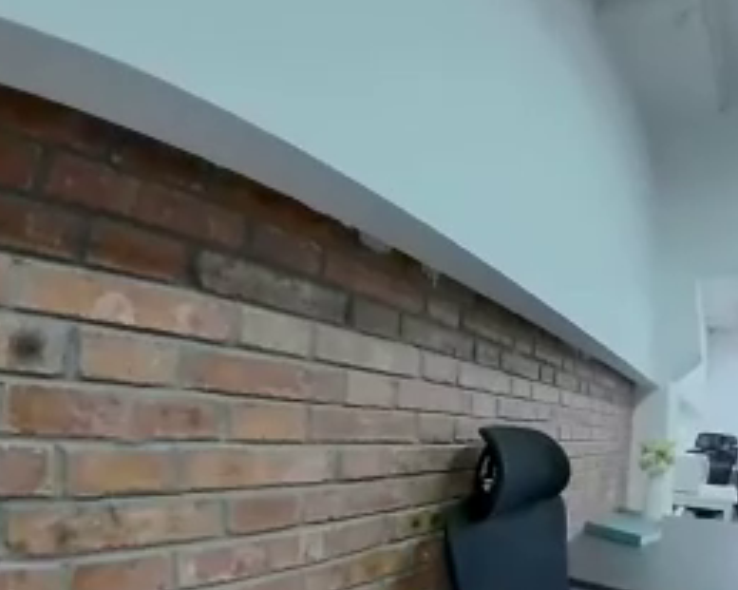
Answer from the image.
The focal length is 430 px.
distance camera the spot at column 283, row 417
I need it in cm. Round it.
56 centimetres
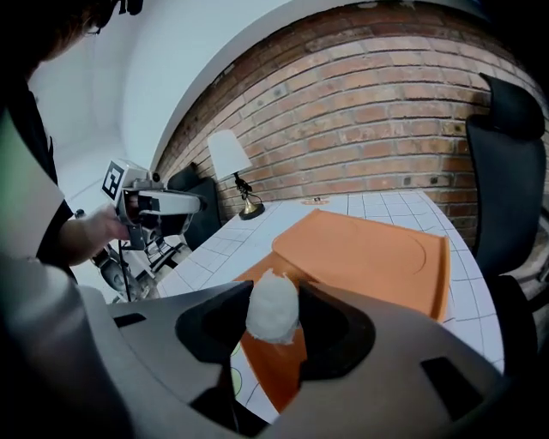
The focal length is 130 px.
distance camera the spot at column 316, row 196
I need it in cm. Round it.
54 centimetres
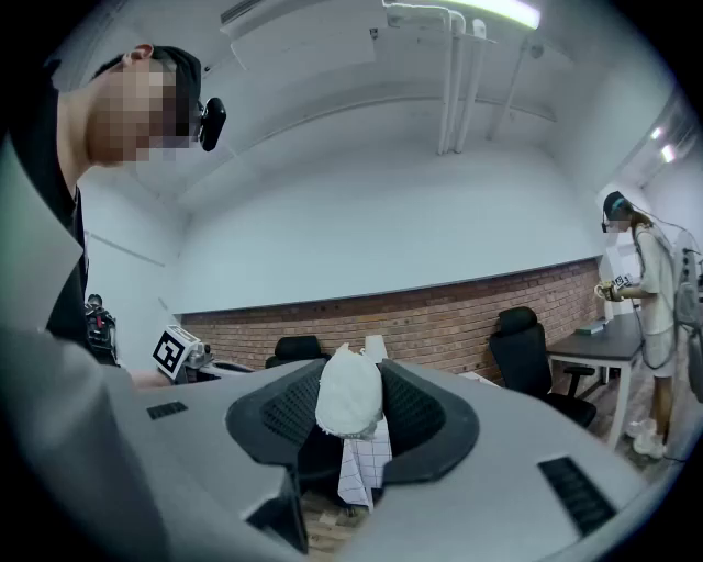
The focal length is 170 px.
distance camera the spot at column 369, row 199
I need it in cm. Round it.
136 centimetres
